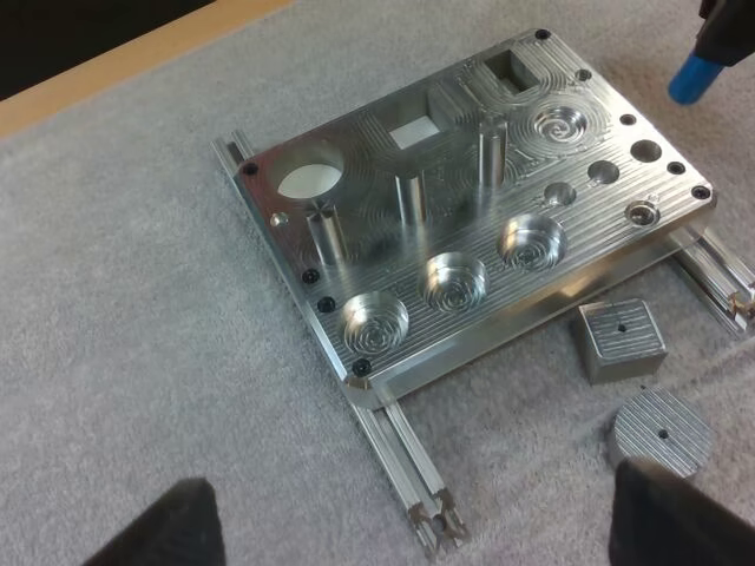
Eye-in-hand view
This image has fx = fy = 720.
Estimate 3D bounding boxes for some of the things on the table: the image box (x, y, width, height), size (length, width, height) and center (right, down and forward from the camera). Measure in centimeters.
1. metal square block: [576, 298, 92, 86]; [4.3, 4.0, 3.0]; [14.0, 3.6, 42.1] cm

